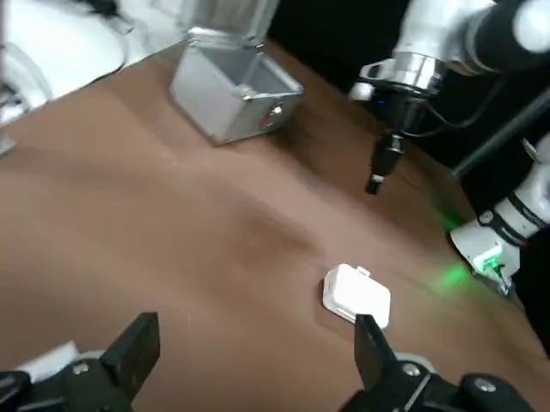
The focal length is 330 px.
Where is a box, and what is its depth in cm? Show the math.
Pixel: (357, 296)
Endpoints: (322, 288), (390, 301)
Span in the image = √((390 - 322)² + (301 - 288)²) = 69 px
Actual span ≈ 11.4 cm
Depth = focal length × actual span / span in the image = 330 × 11.4 / 69 = 54.5 cm
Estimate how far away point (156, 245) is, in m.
0.436
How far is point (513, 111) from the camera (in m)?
1.350
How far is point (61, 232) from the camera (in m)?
0.380
